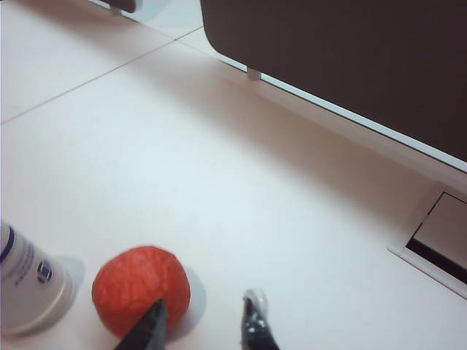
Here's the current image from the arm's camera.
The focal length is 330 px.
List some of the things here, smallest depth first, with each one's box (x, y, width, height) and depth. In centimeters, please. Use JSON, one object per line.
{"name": "red ball", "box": [92, 246, 98, 92], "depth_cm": 23.9}
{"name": "white bottle", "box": [0, 222, 73, 113], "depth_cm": 26.4}
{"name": "dark desk divider panel", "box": [201, 0, 266, 161], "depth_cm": 35.2}

